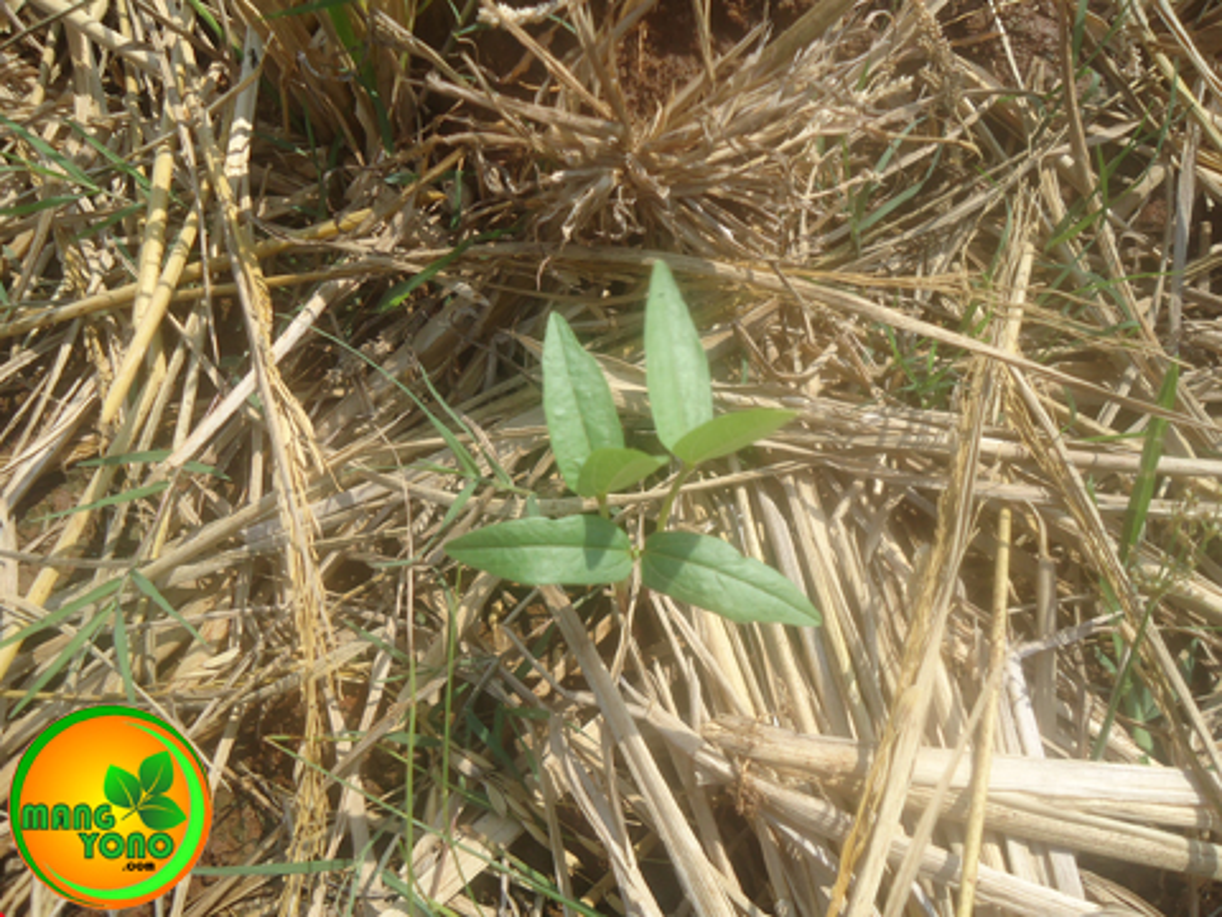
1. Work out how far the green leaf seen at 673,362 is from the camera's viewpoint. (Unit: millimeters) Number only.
344
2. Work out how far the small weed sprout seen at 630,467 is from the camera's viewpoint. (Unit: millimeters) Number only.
334
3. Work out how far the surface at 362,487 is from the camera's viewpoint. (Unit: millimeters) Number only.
437
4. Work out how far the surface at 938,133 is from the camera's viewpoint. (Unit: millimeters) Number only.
504
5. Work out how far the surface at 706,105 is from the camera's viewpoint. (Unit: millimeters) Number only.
411
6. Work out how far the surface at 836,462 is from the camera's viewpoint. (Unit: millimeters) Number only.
427
